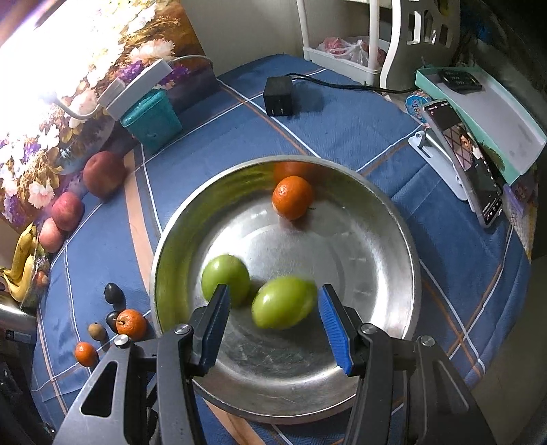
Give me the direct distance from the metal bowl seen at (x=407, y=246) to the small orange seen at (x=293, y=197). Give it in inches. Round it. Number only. 4
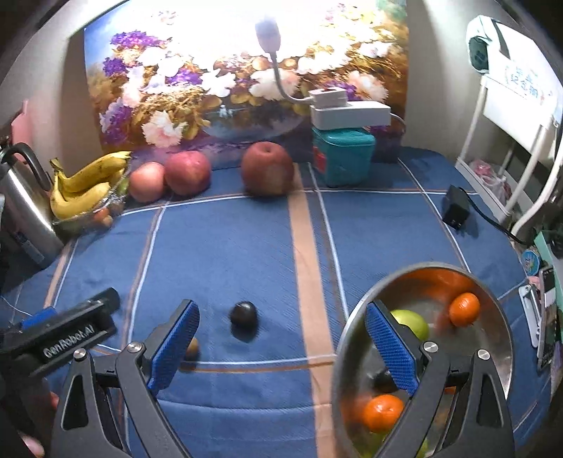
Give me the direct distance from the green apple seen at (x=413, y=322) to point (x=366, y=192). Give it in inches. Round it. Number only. 9
